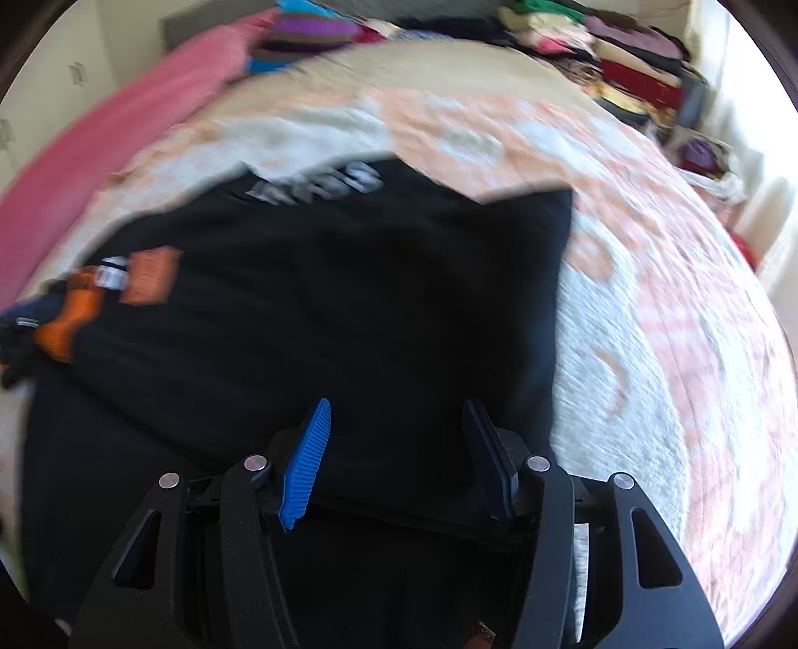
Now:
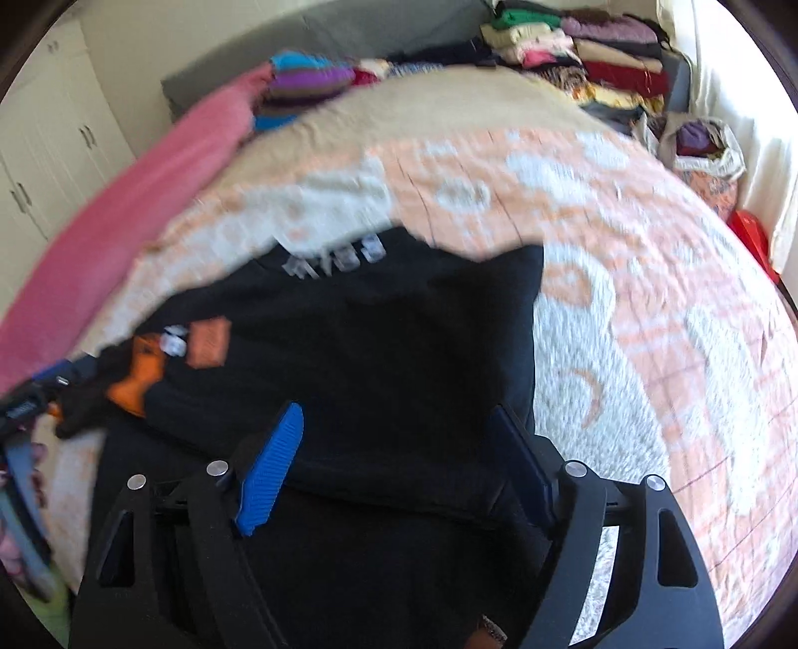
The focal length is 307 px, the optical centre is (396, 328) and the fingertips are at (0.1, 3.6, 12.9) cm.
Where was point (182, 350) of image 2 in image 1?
[123, 284]
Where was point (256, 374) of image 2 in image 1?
[203, 317]
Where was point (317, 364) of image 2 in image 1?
[276, 310]
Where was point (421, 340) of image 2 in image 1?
[419, 287]
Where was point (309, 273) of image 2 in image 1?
[283, 200]
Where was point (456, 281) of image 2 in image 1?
[463, 220]
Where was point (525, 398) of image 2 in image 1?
[547, 374]
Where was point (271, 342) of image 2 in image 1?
[221, 277]
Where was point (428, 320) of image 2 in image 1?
[430, 262]
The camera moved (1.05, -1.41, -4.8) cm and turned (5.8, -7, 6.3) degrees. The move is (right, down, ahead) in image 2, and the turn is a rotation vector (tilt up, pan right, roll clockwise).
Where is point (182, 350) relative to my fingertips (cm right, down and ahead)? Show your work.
Match in image 1: (123, 284)
Lens distortion: too large to triangulate
Depth ≈ 23.0 cm
Right of the camera ≈ -19.5 cm
Down from the camera ≈ 2.1 cm
From the fingertips = (right, down, depth) − fingertips = (-19.5, 2.1, 23.0) − (0.1, 3.6, 12.9) = (-19.6, -1.5, 10.1) cm
Between the fingers? no
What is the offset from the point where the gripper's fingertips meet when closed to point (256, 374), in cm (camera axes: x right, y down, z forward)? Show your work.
Match in image 1: (203, 317)
Lens distortion: too large to triangulate
Depth ≈ 20.6 cm
Right of the camera ≈ -10.3 cm
Down from the camera ≈ 3.4 cm
From the fingertips = (right, down, depth) − fingertips = (-10.3, 3.4, 20.6) − (0.1, 3.6, 12.9) = (-10.4, -0.2, 7.7) cm
Between the fingers? no
